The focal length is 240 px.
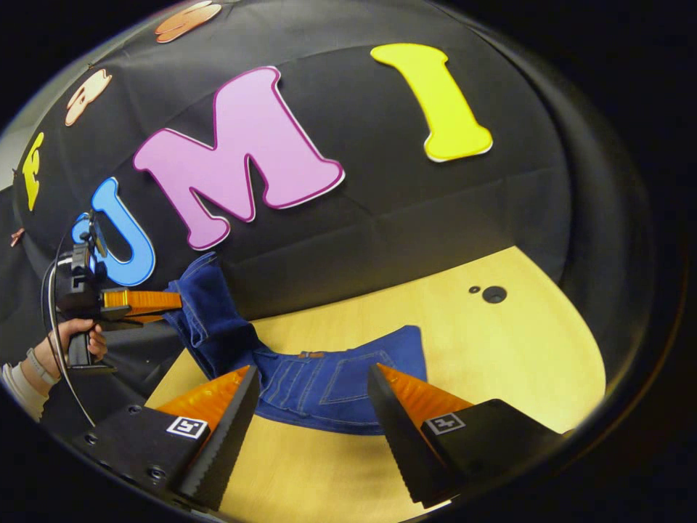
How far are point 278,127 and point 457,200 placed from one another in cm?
38.6

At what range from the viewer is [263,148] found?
1.154 feet

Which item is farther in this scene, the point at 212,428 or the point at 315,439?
the point at 315,439

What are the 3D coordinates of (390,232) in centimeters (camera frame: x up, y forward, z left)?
(7.0, 48.6, -9.2)

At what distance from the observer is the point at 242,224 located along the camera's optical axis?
1.448 feet

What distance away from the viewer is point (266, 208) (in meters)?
0.42

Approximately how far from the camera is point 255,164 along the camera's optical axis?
0.37 metres

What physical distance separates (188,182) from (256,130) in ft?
0.61

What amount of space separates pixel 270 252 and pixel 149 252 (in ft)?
1.14

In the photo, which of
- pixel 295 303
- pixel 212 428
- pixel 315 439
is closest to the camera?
pixel 212 428

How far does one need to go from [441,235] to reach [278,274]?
0.40 meters

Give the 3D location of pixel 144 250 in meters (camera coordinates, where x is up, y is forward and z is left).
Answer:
(0.039, 0.437, 0.533)

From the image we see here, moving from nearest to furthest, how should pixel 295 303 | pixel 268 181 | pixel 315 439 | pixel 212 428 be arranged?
1. pixel 212 428
2. pixel 315 439
3. pixel 268 181
4. pixel 295 303

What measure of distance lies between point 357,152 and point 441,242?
289mm

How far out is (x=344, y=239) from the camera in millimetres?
486

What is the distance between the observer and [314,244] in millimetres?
489

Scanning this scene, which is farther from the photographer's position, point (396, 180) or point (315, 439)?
point (396, 180)

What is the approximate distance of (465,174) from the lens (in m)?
0.41

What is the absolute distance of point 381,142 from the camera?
36.7 cm

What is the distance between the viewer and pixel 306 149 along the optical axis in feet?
1.19

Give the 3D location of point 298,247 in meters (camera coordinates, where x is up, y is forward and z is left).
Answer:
(0.035, 0.492, 0.108)

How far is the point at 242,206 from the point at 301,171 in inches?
5.59

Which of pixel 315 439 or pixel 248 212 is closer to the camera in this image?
pixel 315 439
